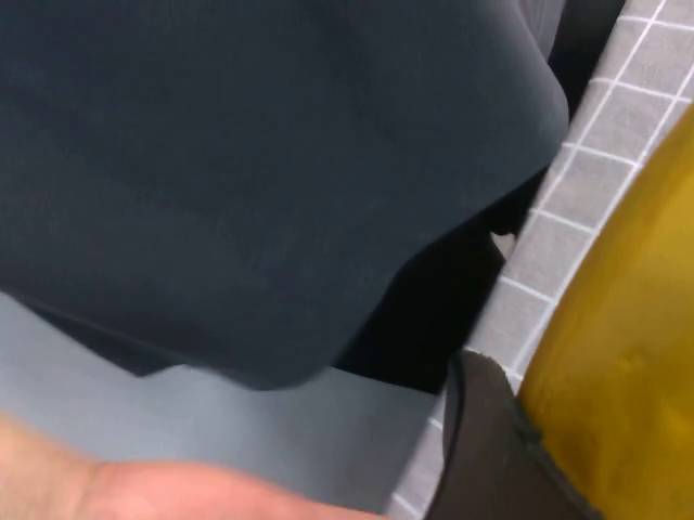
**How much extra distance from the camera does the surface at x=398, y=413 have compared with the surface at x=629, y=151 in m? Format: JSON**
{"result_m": 0.088}

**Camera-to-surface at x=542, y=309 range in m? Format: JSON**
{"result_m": 0.379}

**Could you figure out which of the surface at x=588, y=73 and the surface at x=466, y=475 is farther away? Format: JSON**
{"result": "surface at x=588, y=73"}

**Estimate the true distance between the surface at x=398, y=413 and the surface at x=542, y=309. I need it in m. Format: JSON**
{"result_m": 0.143}

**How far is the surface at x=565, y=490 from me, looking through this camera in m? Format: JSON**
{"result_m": 0.070}

